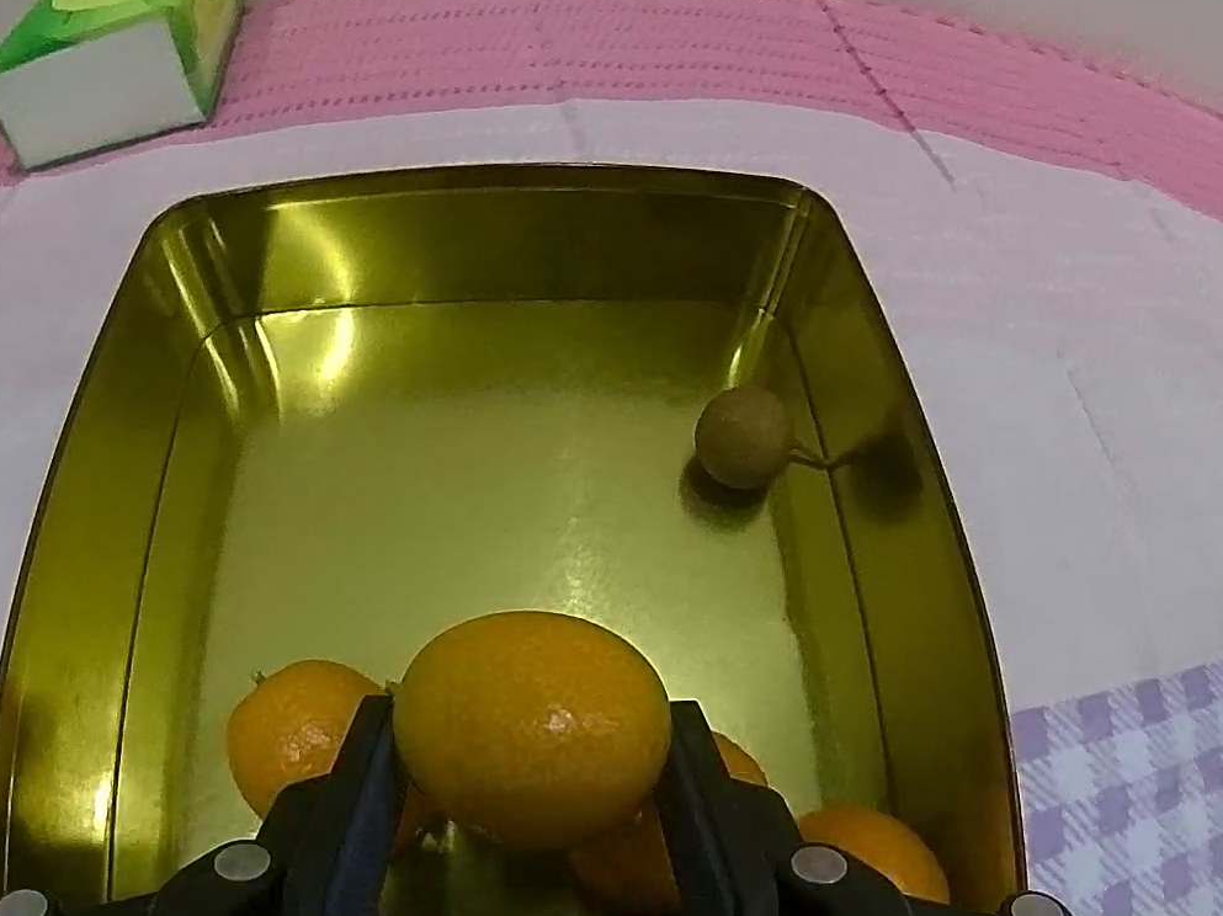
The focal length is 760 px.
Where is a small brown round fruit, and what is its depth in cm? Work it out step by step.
Location: (745, 436)
Opposite edges: (707, 474), (781, 400)
Apparent size = √((781 - 707)² + (474 - 400)²) = 105 px
Real size ≈ 2.5 cm
Distance = focal length · real size / apparent size = 760 · 2.5 / 105 = 18.1 cm
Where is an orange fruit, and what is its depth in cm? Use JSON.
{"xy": [533, 724], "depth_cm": 9.7}
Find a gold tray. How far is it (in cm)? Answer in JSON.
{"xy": [370, 414], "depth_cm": 19.3}
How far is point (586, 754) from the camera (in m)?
0.10
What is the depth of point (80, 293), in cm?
22.0
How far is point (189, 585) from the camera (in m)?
0.17
